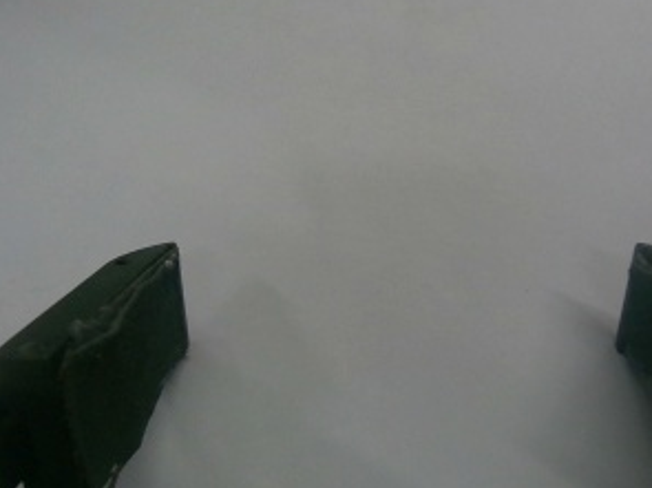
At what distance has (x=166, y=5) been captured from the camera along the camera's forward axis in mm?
187

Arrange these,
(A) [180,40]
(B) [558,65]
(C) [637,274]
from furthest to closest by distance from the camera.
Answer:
(A) [180,40]
(B) [558,65]
(C) [637,274]

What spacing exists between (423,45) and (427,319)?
0.104 m

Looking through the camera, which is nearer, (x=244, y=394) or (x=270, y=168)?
(x=244, y=394)

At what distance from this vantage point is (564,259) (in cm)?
10.9

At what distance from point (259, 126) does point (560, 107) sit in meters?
0.090

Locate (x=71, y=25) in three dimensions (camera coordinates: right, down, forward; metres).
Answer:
(-0.094, -0.081, 0.183)

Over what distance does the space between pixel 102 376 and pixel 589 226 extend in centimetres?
10.8

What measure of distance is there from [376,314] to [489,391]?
0.091 feet

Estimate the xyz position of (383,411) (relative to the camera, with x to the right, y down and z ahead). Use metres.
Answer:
(0.011, 0.032, 0.093)

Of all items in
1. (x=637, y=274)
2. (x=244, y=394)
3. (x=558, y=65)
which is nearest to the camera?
(x=637, y=274)

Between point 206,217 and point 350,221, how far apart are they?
0.036 metres

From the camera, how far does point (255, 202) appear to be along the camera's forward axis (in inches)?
4.94

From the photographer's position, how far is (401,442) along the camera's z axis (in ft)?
0.293

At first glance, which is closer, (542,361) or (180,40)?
(542,361)

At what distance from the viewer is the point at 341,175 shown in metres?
0.129

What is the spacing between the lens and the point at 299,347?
10.2cm

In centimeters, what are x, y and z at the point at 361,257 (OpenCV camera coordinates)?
(0.9, 0.3, 11.3)

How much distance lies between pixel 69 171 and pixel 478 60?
129 mm

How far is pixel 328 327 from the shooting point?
0.104m

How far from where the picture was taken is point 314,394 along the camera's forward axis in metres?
0.096

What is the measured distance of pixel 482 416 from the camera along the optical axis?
91 mm
